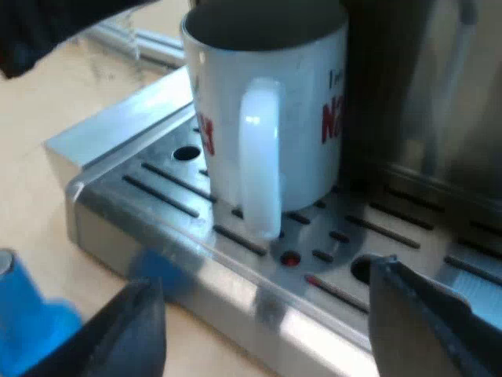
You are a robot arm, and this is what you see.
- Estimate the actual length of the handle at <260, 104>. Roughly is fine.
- Roughly 72 millimetres.
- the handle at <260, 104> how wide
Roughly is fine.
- Roughly 16 millimetres.
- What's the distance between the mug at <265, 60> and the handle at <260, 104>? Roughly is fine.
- Roughly 22 millimetres.
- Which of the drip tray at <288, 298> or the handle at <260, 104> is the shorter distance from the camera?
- The handle.
